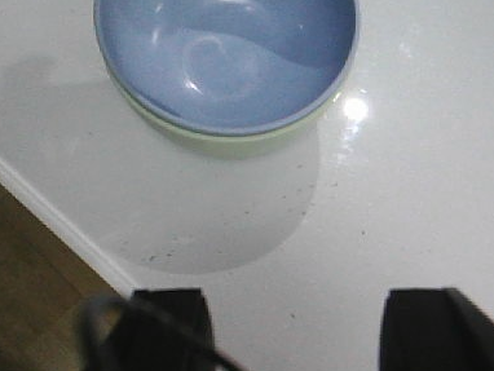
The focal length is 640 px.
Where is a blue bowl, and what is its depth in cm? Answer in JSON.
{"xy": [224, 12], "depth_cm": 38.5}
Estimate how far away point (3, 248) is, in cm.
112.1
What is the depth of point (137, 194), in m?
0.358
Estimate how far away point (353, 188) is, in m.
0.369
